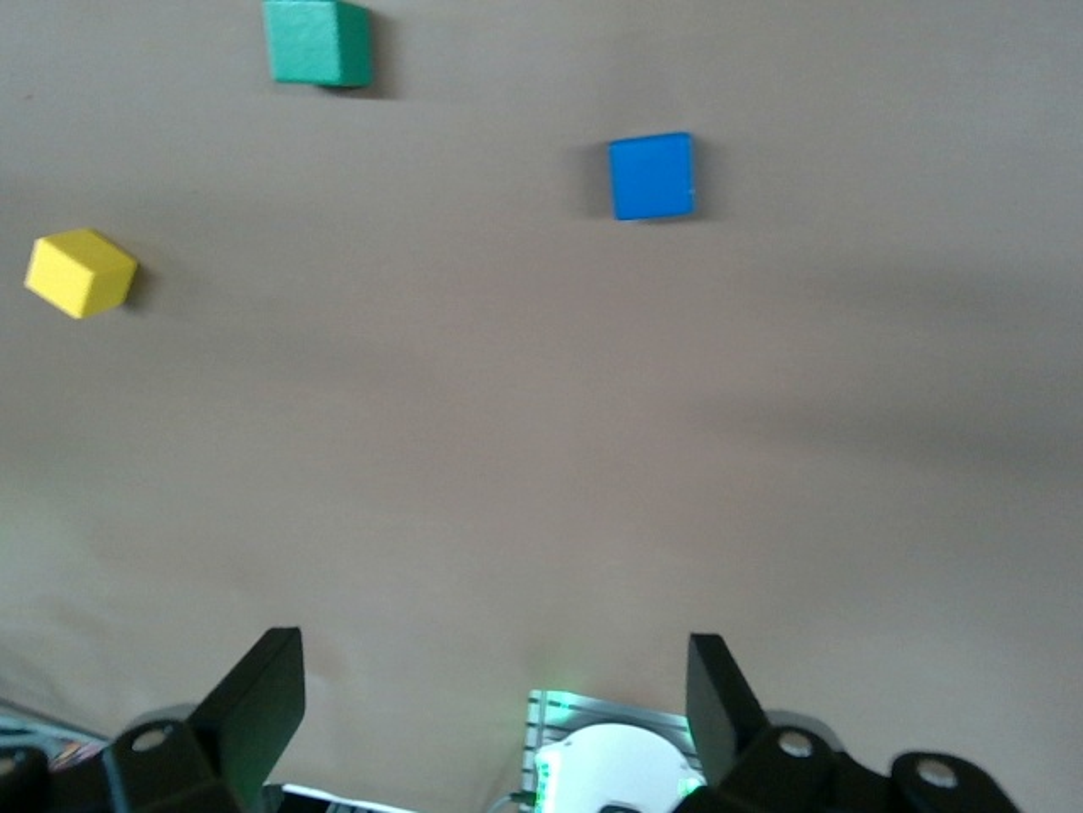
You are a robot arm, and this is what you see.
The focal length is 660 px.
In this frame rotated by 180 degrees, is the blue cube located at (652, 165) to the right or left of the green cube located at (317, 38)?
left
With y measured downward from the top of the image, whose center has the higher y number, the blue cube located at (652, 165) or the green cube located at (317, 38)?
the blue cube
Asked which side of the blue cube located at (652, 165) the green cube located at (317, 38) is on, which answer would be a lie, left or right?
right
